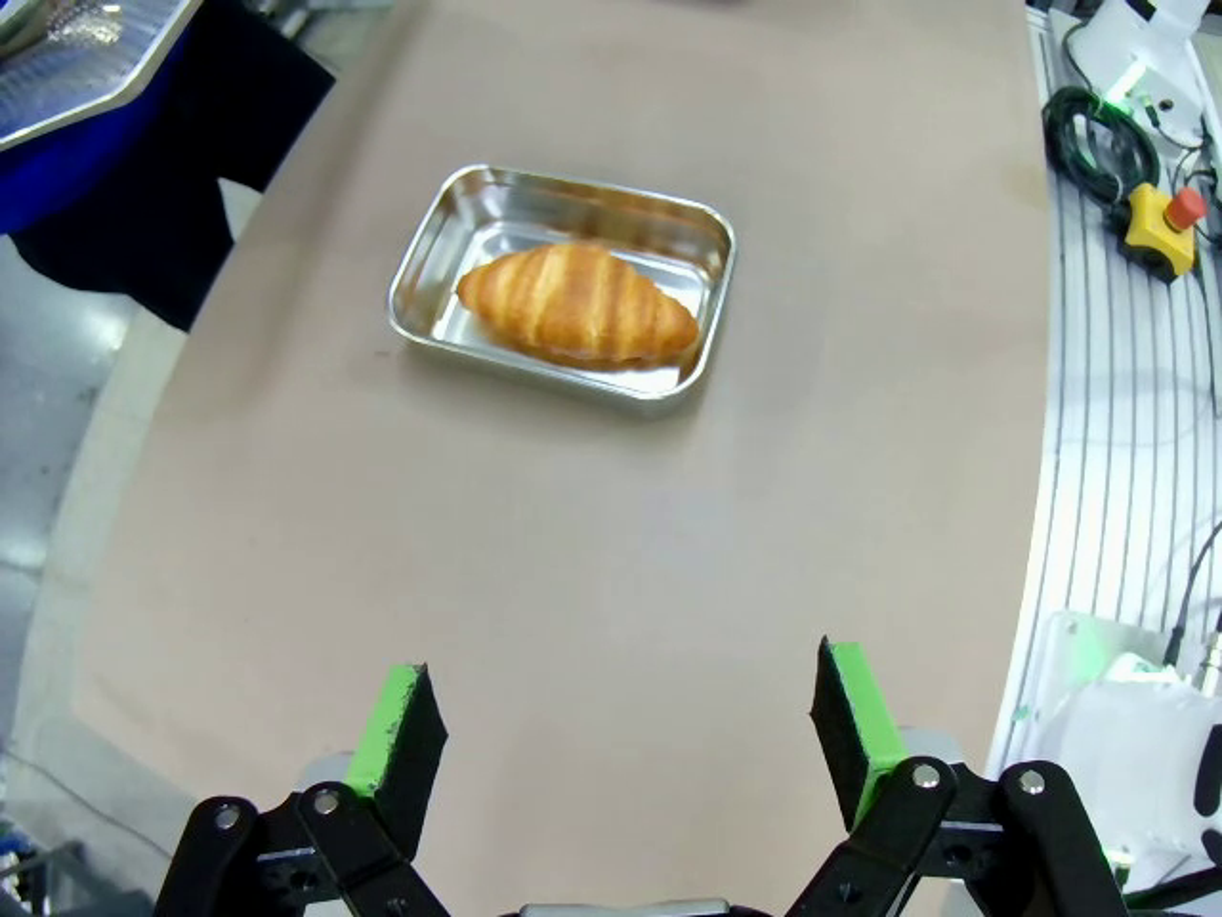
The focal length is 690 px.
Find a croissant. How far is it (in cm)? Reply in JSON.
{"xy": [569, 304], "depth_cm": 39.1}
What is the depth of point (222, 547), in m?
0.402
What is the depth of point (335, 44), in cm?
176.5
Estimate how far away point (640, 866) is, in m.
0.341
